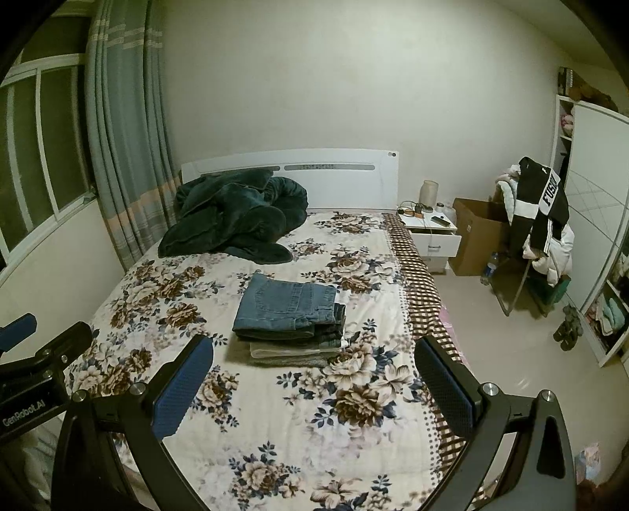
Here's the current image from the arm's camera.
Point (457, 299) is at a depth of 161 cm.
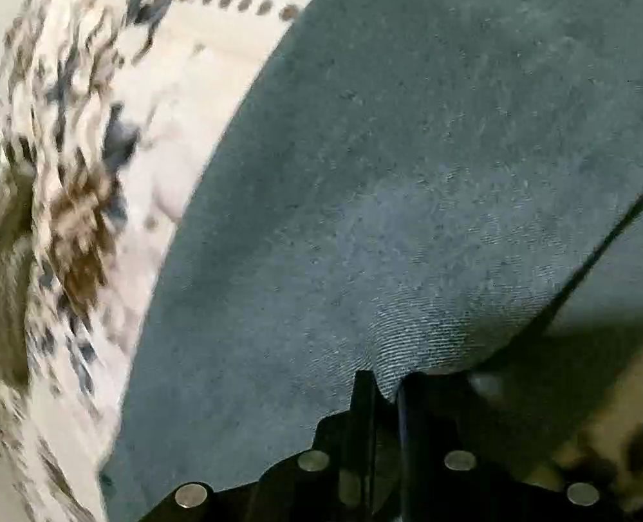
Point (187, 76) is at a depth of 18 cm.
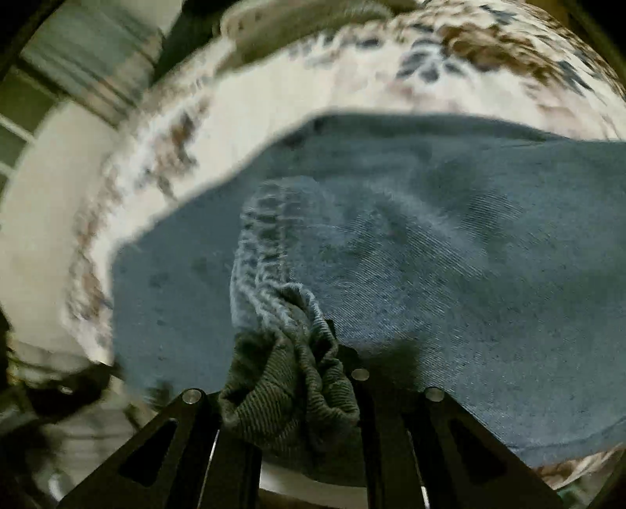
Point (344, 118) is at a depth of 20 cm.
